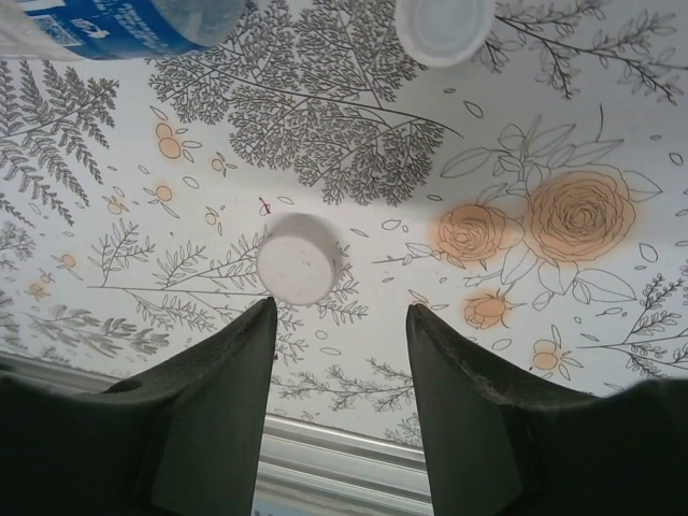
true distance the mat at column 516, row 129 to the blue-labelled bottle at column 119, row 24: 135 mm
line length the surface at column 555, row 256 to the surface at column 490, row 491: 129 mm
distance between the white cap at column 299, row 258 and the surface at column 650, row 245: 142 mm
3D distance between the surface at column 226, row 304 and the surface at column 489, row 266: 139 mm
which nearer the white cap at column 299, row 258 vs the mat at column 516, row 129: the mat
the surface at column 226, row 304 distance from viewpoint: 232 mm
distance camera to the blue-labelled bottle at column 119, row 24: 121 mm
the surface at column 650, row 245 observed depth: 163 mm
